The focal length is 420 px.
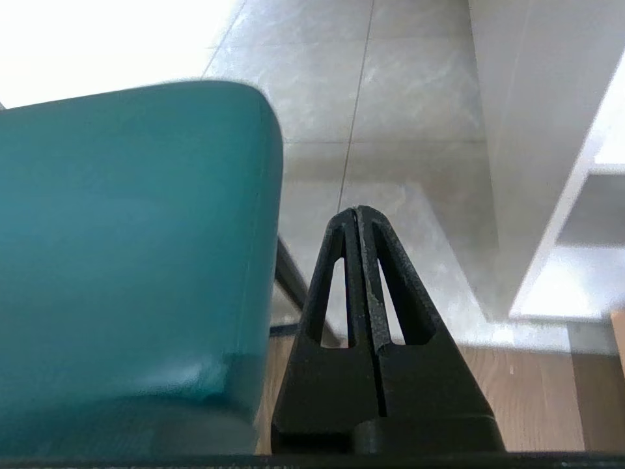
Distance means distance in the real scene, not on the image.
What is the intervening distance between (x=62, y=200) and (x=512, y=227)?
26.12 inches

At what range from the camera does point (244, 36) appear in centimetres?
173.0

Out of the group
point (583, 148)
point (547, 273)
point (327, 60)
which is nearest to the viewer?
point (583, 148)

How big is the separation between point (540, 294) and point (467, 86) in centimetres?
80.3

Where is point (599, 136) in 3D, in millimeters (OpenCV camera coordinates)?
(284, -97, 405)

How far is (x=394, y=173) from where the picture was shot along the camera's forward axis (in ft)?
3.62

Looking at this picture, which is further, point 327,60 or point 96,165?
point 327,60

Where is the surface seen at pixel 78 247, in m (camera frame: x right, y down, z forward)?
(-0.135, 0.007, 0.246)

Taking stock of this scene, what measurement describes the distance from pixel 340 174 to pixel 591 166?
736 mm

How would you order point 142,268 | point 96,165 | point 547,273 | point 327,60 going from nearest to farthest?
point 142,268, point 96,165, point 547,273, point 327,60

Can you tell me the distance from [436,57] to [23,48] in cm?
190.9

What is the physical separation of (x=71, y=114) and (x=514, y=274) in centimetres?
64.6

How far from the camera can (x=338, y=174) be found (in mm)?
1136

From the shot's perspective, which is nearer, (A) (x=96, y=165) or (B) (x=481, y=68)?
(A) (x=96, y=165)

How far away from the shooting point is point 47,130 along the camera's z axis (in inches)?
13.23

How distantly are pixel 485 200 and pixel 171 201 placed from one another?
89.6cm

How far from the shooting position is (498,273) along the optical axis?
874mm

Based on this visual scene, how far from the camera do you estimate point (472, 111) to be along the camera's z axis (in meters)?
1.21

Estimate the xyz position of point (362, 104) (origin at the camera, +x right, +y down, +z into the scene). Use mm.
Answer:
(156, -405, 1311)

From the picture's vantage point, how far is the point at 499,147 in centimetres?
85.4

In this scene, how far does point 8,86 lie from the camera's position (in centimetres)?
178.3

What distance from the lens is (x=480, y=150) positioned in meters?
1.10

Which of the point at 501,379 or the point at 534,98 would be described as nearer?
the point at 534,98
